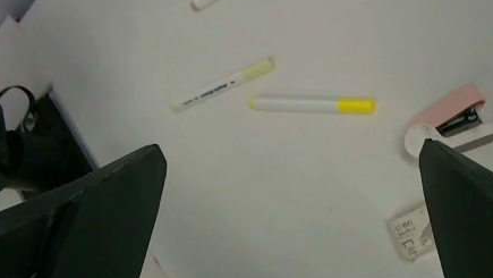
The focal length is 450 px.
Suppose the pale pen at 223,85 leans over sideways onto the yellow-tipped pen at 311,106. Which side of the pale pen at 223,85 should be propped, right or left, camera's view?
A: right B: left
A
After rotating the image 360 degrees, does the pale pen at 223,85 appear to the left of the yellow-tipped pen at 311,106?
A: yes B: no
A
